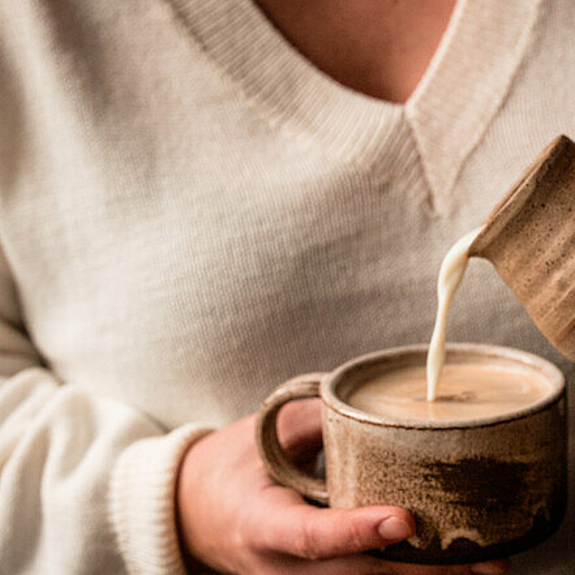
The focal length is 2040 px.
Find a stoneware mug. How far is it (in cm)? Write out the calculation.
Pixel: (437, 462)
Opposite edges: (256, 427), (566, 488)
Size in the image = √((566 − 256)² + (488 − 427)²) = 316 px
Physical size ≈ 13.6 cm
Depth = focal length × physical size / size in the image = 2040 × 13.6 / 316 = 87.8 cm
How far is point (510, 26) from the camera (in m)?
1.07
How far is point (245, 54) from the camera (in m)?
1.05
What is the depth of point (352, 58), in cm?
107.7
